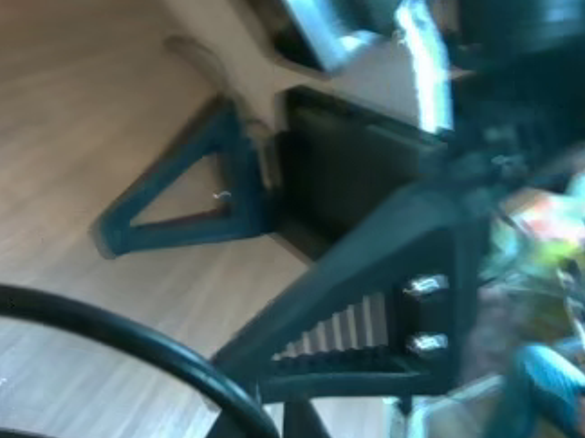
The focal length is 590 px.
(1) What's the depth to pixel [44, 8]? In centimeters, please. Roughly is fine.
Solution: 58 centimeters.
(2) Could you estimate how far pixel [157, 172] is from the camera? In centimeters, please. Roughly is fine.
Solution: 23 centimeters.
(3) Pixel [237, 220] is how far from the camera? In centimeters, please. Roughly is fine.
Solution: 25 centimeters.
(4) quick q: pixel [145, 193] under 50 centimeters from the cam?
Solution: Yes.
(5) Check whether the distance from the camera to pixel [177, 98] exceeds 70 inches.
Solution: No.
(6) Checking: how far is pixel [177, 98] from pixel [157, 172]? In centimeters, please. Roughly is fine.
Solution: 50 centimeters.
